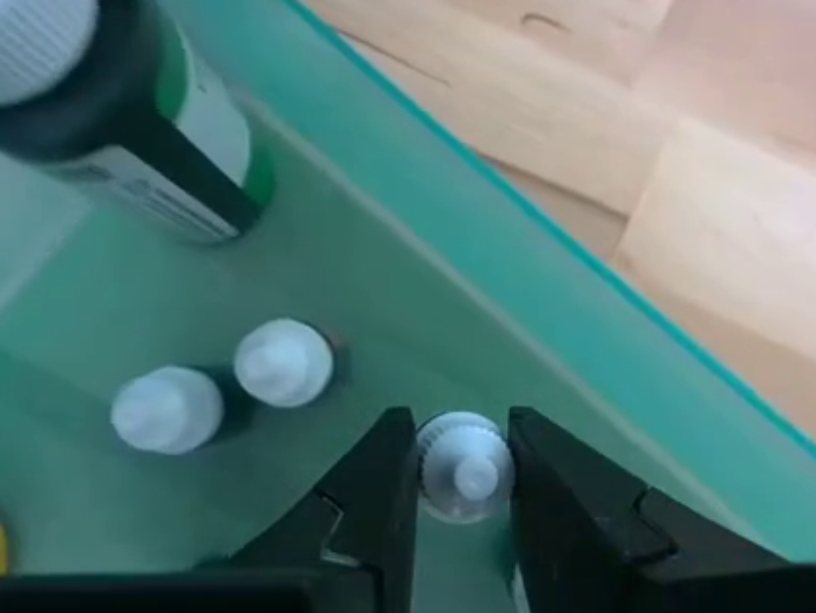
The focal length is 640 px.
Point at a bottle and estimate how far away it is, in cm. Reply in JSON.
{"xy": [57, 71], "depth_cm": 8.1}
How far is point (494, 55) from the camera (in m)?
0.17
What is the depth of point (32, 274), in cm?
16.6
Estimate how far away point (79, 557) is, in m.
0.16
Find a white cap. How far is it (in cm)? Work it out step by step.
Position in the image: (170, 405)
Opposite edges: (112, 410), (223, 410)
Size in the image = 223 − 112 = 111 px
True size ≈ 2.1 cm
Depth = focal length × true size ÷ size in the image = 640 × 2.1 ÷ 111 = 12.1 cm
